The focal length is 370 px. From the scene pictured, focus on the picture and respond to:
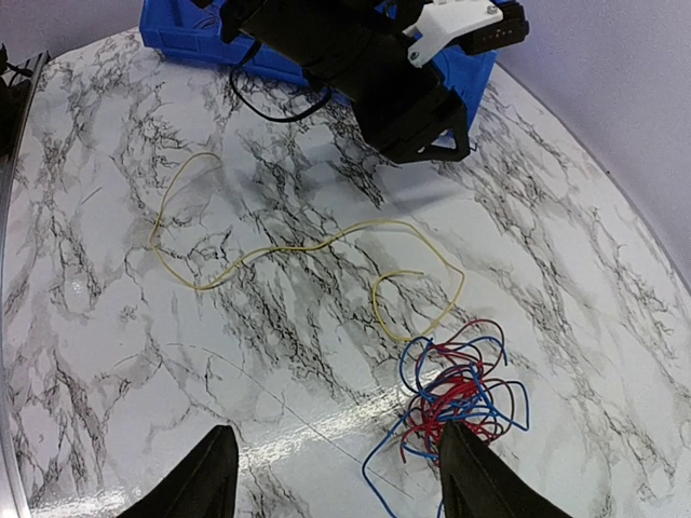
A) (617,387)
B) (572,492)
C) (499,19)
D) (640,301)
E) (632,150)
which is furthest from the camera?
(632,150)

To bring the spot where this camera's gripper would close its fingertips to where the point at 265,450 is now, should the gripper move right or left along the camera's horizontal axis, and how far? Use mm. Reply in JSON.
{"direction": "left", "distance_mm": 50}

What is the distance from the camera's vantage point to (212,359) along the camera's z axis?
25.7 cm

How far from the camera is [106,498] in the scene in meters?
0.195

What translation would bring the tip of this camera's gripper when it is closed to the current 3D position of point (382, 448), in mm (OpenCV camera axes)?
(31, 81, 140)

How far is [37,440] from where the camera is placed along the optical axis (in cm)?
20.6

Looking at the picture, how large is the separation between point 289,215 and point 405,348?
0.491 ft

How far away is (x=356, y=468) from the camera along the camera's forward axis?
0.226 m

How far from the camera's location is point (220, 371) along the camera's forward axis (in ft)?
0.832

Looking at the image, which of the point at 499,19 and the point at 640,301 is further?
the point at 640,301

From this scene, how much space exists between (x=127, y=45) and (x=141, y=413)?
1.854ft

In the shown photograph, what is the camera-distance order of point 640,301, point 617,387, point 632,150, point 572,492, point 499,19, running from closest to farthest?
point 499,19, point 572,492, point 617,387, point 640,301, point 632,150

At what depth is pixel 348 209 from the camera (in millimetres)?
331

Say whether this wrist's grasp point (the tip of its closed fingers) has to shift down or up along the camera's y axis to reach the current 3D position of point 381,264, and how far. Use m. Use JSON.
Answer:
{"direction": "up", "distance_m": 0.045}

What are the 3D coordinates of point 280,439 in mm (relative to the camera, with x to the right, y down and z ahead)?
(-39, 126, 233)

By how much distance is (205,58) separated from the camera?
421mm

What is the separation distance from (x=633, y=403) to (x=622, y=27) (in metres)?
0.422

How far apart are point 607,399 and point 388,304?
8.66 inches

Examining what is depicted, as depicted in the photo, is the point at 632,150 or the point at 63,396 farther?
the point at 632,150

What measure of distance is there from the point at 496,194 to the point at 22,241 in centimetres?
49.8

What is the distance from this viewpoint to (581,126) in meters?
0.428

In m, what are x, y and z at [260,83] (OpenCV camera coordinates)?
(-0.094, -0.214, 0.422)

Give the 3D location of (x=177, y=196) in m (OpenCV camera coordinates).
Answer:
(-0.151, -0.056, 0.329)

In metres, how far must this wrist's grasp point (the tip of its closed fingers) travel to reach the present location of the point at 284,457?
0.162

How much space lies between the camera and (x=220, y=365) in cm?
25.6

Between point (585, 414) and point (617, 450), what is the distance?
5.1cm
